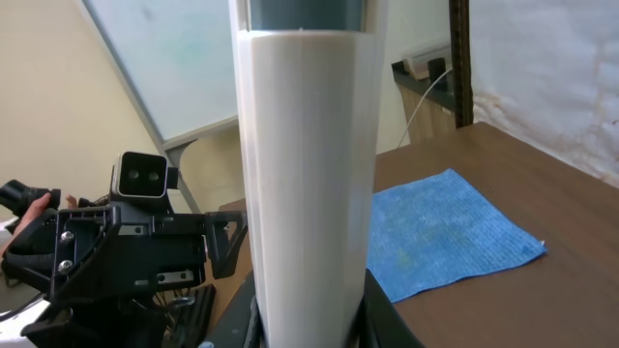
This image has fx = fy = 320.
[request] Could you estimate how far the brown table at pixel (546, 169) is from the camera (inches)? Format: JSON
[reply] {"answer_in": 24.9}
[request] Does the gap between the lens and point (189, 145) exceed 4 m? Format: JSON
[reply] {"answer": false}
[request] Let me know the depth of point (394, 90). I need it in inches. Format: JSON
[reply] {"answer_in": 66.5}
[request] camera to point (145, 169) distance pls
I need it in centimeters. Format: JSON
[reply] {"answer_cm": 30.1}
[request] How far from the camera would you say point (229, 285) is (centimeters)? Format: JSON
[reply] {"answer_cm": 62.2}
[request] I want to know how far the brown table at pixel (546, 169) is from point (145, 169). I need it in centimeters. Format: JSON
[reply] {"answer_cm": 71.7}
